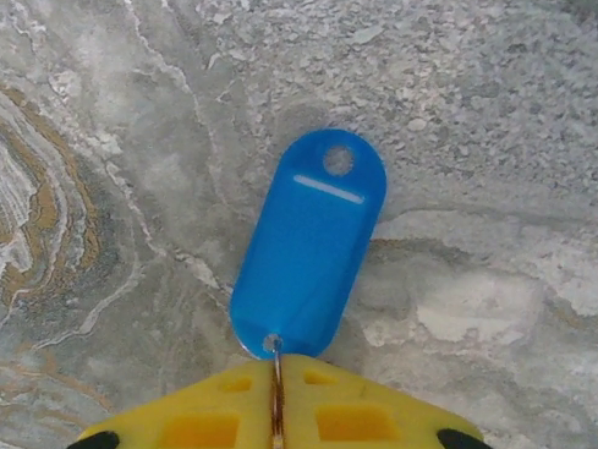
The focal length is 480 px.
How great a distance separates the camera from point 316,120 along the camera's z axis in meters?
0.096

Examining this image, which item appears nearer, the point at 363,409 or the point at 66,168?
the point at 363,409

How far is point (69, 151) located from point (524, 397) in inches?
4.20

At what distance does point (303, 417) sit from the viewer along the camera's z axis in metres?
0.069

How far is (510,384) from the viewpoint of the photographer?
0.100 meters

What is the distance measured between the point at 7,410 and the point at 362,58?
0.108m

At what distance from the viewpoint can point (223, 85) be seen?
0.095 metres

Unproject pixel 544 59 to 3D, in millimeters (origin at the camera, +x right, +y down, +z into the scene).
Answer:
(48, -32, 93)

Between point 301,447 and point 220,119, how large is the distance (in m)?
0.062

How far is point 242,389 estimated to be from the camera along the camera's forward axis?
79 millimetres

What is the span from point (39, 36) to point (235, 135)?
4.7cm

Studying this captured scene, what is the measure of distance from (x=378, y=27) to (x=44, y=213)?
0.080 metres

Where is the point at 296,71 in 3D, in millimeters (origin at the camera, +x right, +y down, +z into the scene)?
(-1, -31, 95)

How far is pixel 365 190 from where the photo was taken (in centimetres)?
9.4

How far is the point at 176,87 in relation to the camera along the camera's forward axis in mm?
96

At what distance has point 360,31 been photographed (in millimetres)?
93

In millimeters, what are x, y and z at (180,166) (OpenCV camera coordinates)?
(-25, -12, 97)

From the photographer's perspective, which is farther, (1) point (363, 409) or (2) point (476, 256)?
(2) point (476, 256)

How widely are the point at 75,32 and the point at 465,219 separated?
0.089 meters

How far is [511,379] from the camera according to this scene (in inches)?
3.93
